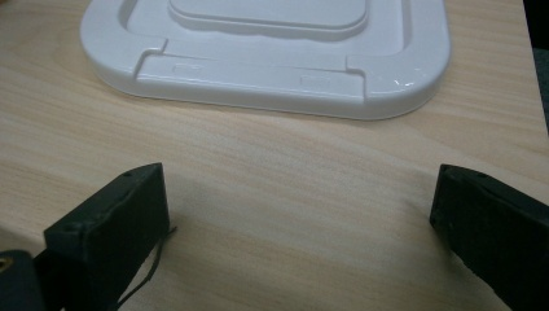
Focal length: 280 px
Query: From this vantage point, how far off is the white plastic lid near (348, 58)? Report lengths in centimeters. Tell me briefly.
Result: 11.8 centimetres, roughly.
